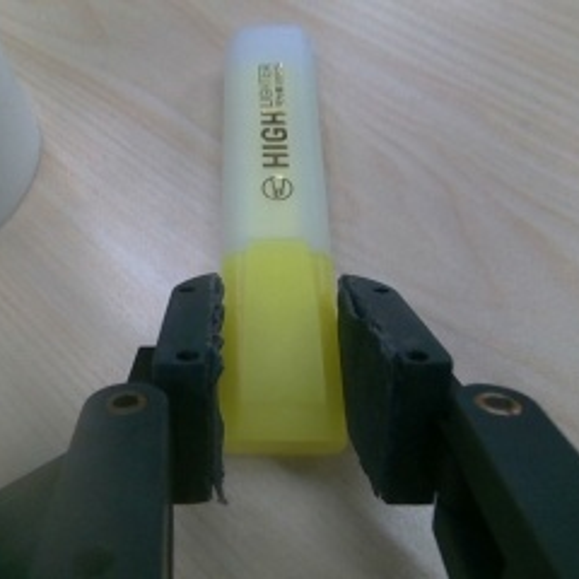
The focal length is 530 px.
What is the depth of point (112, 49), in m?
0.17
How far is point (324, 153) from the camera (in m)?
0.14
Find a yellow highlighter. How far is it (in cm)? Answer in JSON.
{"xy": [281, 399], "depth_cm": 8.8}
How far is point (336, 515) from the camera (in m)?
0.10
